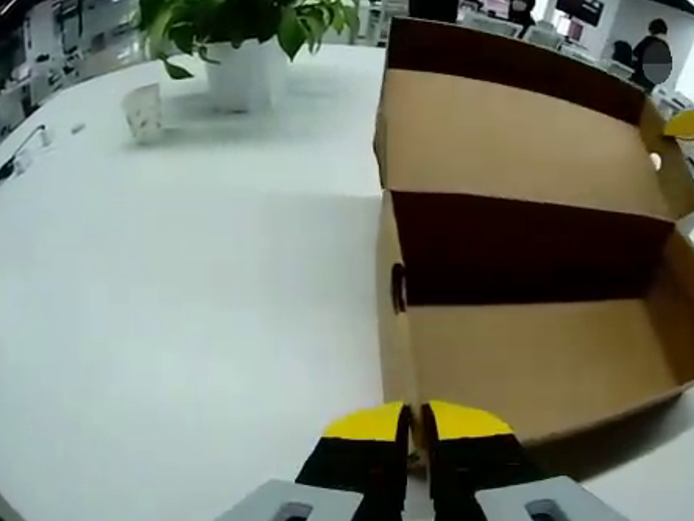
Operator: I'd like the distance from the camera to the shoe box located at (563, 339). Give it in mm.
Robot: 192
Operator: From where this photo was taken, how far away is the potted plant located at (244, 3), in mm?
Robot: 315
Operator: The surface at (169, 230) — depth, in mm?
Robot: 306
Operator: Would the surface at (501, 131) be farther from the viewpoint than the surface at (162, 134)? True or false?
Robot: false
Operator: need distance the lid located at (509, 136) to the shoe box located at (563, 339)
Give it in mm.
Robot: 161
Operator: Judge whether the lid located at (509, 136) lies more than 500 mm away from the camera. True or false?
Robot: false
